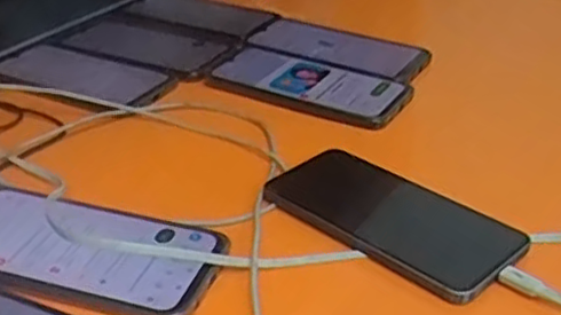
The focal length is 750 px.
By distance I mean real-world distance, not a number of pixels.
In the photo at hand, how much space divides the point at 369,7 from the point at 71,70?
44.2cm

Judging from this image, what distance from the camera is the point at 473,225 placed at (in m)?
0.470

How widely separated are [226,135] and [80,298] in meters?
0.207

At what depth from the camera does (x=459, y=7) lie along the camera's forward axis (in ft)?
3.204

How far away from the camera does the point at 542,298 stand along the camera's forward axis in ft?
1.346

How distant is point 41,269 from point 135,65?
28.6cm

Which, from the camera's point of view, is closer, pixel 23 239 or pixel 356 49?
pixel 23 239

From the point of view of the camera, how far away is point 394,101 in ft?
2.028

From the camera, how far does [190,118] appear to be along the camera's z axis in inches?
23.32

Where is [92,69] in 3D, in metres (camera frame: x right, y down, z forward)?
(-0.171, -0.080, 0.672)

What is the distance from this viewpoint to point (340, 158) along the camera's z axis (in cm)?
52.7

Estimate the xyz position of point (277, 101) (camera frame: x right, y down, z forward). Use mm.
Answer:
(-3, -46, 616)

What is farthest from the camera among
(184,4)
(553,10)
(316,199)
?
(553,10)

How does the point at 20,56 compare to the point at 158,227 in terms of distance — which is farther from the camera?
the point at 20,56

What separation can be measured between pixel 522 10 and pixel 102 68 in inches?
21.28

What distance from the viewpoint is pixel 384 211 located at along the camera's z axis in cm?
49.7

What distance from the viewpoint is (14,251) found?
43.2 centimetres

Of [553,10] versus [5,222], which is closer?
[5,222]

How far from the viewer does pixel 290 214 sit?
49.1cm

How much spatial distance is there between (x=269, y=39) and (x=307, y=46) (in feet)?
0.137

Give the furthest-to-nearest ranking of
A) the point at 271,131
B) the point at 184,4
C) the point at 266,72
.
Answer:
the point at 184,4 → the point at 266,72 → the point at 271,131

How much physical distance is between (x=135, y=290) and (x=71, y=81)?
0.977 ft

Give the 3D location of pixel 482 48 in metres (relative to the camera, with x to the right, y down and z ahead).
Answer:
(0.280, -0.151, 1.046)
